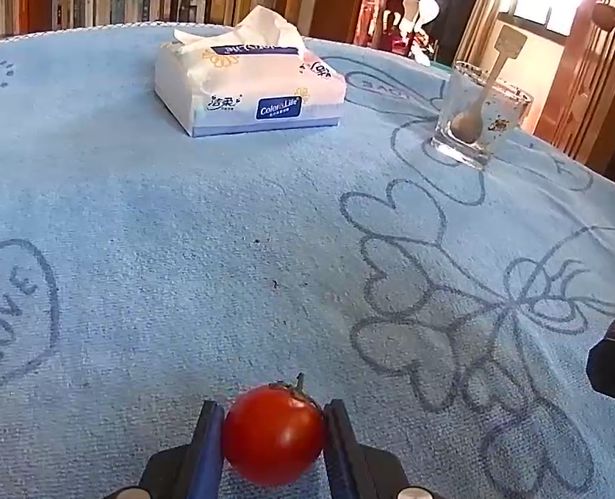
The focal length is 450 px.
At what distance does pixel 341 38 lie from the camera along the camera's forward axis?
1.29m

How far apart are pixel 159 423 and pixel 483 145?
0.33 metres

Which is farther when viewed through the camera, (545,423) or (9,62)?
(9,62)

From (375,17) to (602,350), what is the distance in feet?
9.86

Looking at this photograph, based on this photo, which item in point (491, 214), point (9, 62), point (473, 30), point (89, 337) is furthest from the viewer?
point (473, 30)

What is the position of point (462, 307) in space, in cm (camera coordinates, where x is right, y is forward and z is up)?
(7.8, 21.5, -2.7)

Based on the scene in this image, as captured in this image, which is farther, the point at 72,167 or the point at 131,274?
the point at 72,167

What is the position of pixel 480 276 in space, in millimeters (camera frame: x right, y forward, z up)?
(97, 239, -13)

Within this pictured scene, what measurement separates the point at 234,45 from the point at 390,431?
0.907 feet

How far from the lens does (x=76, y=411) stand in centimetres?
13.2

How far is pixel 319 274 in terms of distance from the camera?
8.34 inches

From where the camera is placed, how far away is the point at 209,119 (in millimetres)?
285

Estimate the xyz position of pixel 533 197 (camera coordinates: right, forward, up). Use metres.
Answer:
(0.186, 0.339, 0.046)

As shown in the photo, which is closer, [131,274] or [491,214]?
[131,274]

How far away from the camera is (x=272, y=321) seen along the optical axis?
0.18 m

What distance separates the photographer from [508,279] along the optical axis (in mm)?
246

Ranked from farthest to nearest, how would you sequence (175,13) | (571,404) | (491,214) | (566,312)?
(175,13) > (491,214) > (566,312) > (571,404)

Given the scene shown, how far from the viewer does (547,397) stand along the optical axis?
0.595 feet

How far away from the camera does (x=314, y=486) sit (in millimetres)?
133

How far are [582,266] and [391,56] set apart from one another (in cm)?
33.6

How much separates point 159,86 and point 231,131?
0.08 metres

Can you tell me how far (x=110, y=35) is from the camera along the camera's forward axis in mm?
369

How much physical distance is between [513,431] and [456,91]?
10.75 inches
